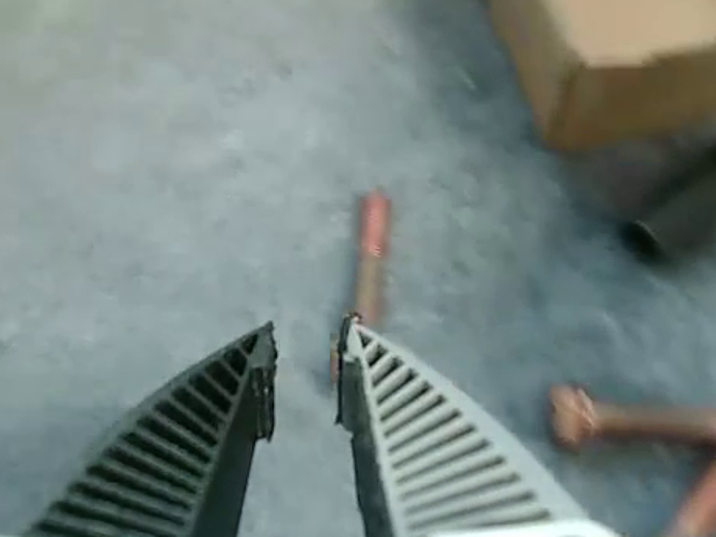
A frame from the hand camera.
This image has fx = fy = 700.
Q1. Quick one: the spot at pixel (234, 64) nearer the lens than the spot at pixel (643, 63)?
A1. no

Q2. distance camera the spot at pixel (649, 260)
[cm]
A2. 23.0

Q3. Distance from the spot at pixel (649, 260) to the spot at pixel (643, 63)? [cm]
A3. 6.3

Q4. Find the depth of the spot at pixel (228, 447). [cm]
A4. 10.2

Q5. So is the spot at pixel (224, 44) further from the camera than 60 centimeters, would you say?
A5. no

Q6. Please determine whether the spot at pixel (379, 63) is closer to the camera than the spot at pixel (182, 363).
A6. no

